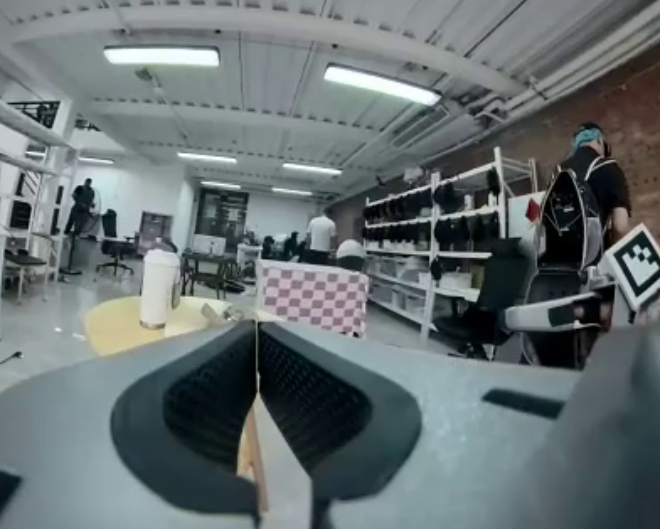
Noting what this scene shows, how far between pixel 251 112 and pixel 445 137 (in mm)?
2888

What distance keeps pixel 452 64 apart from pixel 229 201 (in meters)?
4.287

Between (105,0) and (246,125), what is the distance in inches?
110.14

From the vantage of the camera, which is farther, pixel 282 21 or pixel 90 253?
pixel 90 253

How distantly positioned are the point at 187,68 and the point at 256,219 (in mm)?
3155

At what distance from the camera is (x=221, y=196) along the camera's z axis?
462.0 centimetres

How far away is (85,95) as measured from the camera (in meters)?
2.086

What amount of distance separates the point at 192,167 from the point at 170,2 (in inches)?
135.33

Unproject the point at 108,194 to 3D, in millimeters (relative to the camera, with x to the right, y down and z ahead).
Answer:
(-4355, -1206, 3660)

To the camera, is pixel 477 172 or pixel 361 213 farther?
pixel 361 213

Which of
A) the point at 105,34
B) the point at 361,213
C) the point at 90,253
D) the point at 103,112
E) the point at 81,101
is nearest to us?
the point at 105,34

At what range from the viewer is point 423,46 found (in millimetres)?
1851

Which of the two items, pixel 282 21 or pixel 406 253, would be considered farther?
pixel 406 253

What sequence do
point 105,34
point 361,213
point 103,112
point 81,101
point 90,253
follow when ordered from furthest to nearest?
point 361,213, point 90,253, point 103,112, point 81,101, point 105,34

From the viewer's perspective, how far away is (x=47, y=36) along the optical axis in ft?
2.490

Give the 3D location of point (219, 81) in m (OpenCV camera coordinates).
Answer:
(-1.280, -2.271, 2.410)

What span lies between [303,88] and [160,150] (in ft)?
10.328

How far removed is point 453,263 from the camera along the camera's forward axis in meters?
3.211

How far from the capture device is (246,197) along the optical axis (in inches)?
188.75

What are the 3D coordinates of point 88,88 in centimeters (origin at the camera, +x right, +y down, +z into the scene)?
(-346.7, -248.7, 199.9)

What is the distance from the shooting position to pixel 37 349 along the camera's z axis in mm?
1041

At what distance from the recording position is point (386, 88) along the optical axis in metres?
2.110

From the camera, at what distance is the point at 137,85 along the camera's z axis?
7.205ft
